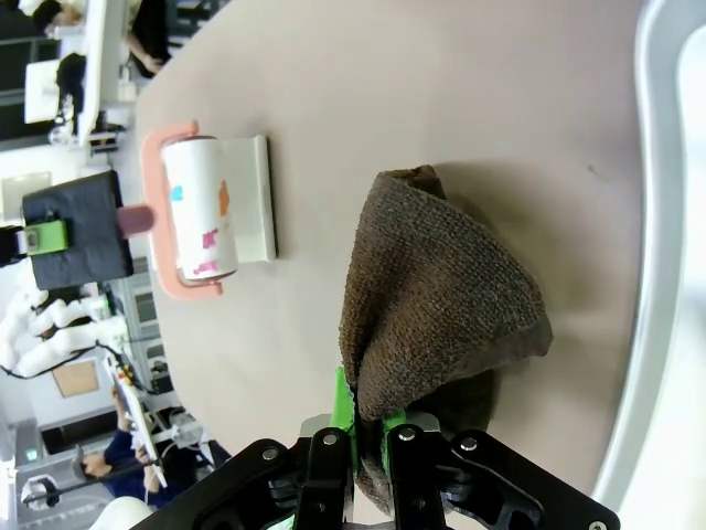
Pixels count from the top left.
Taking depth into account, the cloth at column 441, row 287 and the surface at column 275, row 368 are 31 cm apart.
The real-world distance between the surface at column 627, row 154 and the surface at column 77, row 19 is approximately 218 cm.
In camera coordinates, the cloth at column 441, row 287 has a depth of 11 cm.
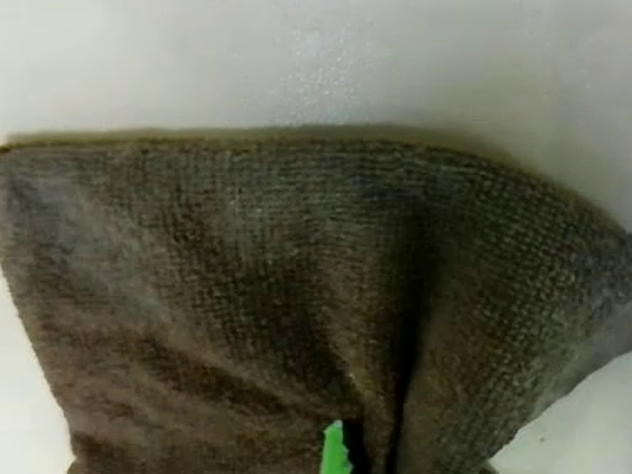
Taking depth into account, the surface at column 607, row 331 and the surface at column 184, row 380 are 10 cm apart.
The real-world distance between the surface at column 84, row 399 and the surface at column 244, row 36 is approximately 10 cm.
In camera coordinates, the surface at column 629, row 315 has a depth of 13 cm.
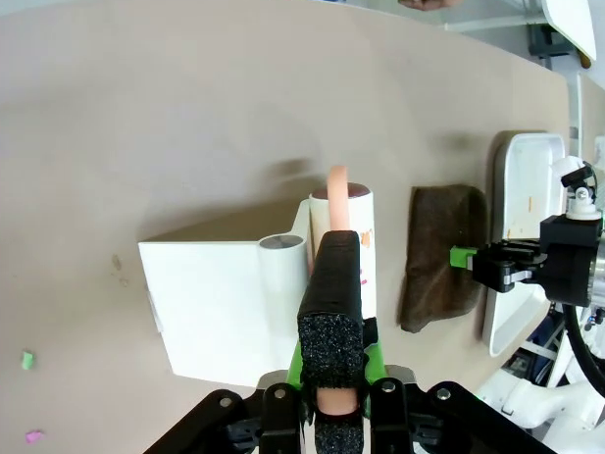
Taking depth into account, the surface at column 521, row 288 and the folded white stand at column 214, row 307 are 63 cm apart.
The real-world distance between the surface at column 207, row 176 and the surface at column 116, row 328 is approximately 12 cm.
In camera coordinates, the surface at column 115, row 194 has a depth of 20 cm.
